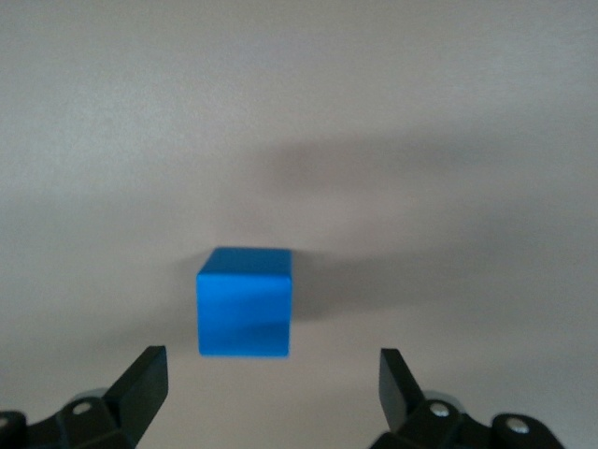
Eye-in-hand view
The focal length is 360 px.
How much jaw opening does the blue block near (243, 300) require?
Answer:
4.9cm
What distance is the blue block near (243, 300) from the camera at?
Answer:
18.8cm
